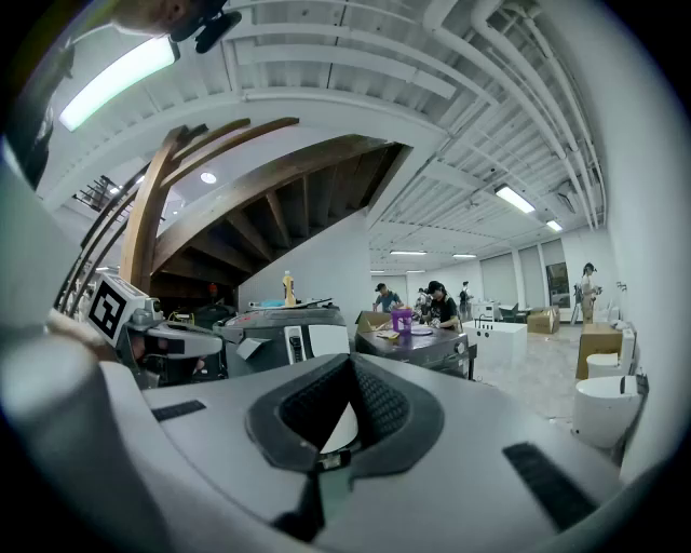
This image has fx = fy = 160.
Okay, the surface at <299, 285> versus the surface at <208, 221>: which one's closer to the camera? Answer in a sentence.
The nearer one is the surface at <208, 221>.
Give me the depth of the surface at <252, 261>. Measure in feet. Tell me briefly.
Roughly 6.1 feet from the viewpoint.
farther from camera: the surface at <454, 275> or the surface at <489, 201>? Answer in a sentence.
The surface at <454, 275> is further away.
